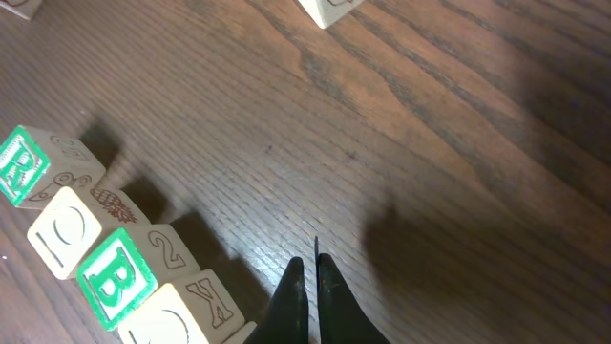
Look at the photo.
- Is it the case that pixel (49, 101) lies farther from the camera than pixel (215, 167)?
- Yes
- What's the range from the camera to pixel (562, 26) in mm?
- About 122 millimeters
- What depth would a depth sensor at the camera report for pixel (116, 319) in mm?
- About 118 millimeters
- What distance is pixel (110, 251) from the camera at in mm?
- About 123 millimeters
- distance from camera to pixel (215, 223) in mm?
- About 147 millimeters
